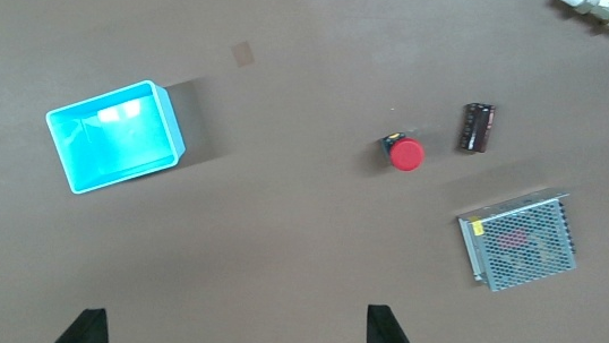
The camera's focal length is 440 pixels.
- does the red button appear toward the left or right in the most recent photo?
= right
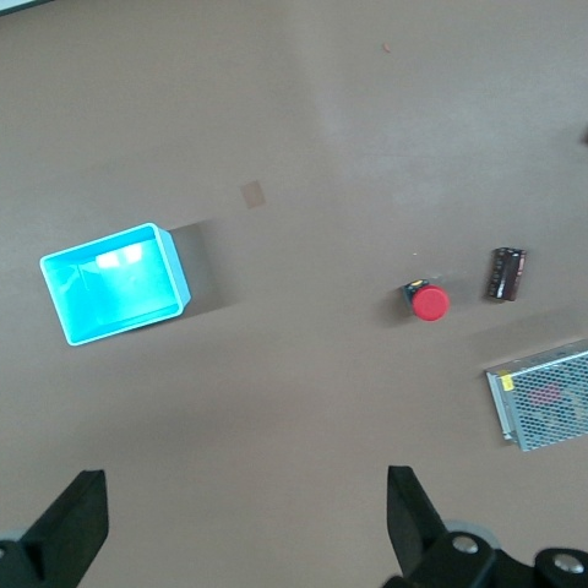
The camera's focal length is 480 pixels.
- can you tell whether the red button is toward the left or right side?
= right
